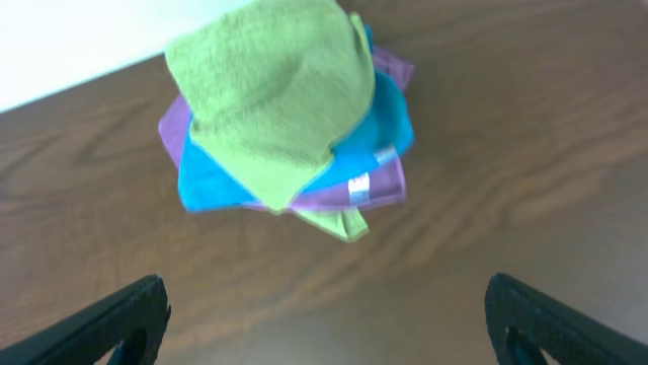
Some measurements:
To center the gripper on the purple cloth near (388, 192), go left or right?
right
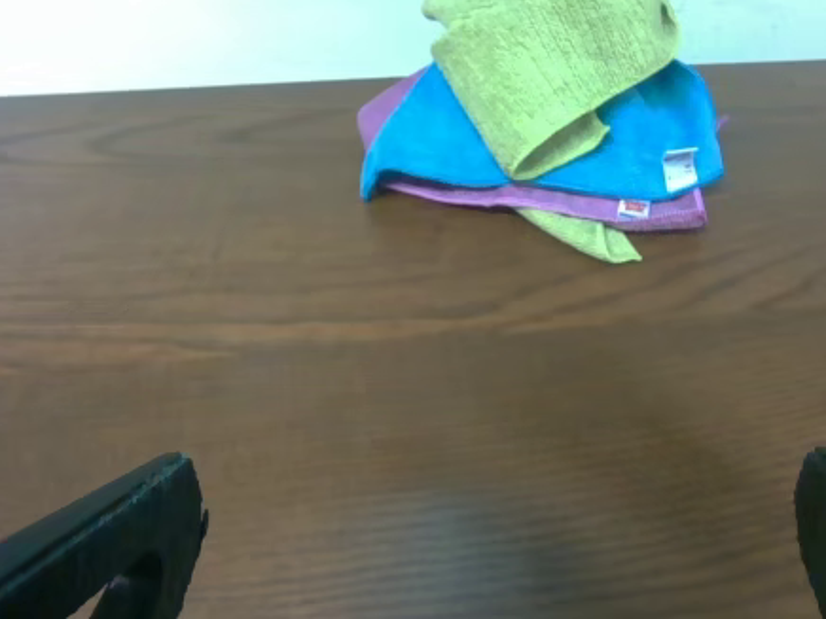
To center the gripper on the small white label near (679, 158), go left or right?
right
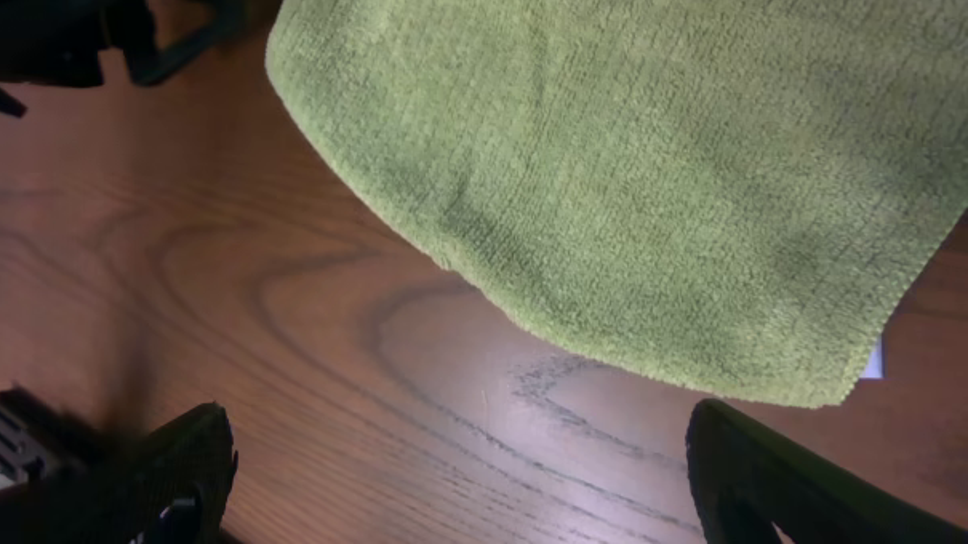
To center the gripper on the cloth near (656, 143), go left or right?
right
